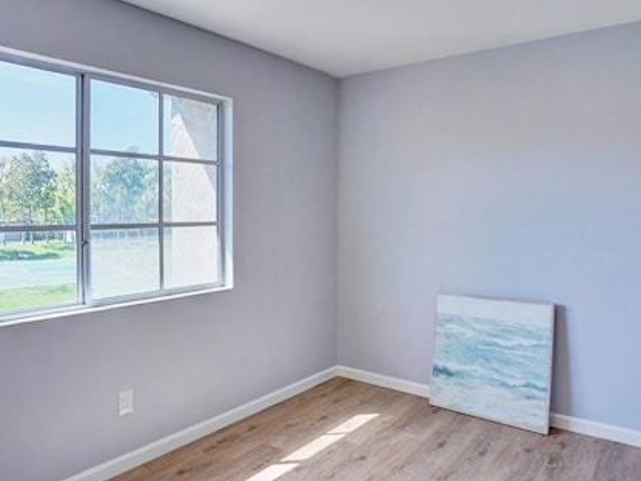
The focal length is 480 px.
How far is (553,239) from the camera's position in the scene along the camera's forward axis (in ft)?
10.3

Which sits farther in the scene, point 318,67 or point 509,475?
point 318,67

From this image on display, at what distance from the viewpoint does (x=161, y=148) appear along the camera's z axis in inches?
112

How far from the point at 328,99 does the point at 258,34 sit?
3.50 ft

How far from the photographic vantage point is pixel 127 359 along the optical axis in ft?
8.64

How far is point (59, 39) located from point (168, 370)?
185cm

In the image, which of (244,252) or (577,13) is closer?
(577,13)

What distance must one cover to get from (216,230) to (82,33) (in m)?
1.38

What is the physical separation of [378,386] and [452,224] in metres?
1.42

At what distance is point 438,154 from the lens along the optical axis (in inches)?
141

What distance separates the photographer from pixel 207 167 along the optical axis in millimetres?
3144

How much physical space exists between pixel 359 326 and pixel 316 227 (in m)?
0.90

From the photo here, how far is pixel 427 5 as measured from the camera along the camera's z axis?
2.57 meters

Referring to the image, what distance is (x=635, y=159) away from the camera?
9.34 feet

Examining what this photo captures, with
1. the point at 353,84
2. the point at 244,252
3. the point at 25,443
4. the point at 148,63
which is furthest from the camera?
the point at 353,84

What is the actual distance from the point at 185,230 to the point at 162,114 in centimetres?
71

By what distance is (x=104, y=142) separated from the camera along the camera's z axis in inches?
101

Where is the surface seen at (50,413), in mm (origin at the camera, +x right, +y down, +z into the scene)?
(-1275, 811, 2330)

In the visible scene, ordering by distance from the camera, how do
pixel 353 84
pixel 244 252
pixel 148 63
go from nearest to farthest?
pixel 148 63, pixel 244 252, pixel 353 84

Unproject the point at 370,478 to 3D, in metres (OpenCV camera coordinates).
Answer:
(0.26, 1.23, 2.59)

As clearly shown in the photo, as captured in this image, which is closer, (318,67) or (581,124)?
(581,124)

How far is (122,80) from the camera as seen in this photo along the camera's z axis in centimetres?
262

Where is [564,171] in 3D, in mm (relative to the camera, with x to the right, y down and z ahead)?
(1558, -443, 3073)
